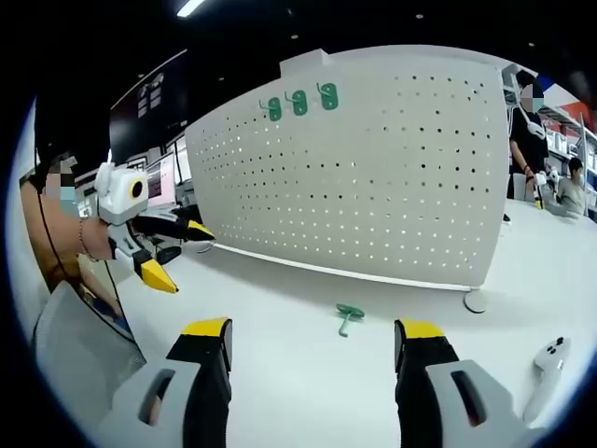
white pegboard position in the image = (x=373, y=177)
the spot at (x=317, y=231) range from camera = 36.0 centimeters
